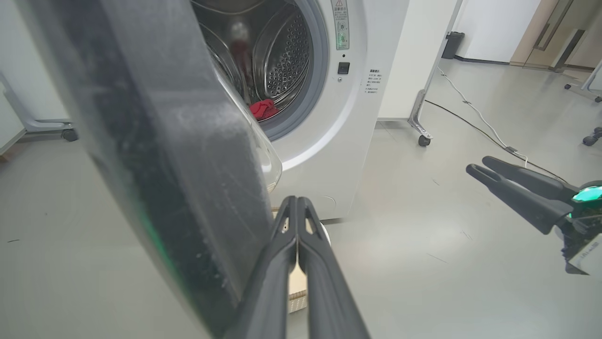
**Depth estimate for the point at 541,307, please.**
That's 56.5 cm.

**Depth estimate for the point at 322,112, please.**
That's 47.7 cm.

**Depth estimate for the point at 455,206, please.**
That's 83.8 cm.

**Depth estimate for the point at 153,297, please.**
That's 51.9 cm.

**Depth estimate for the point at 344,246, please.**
That's 67.0 cm.

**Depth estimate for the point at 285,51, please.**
That's 67.0 cm.

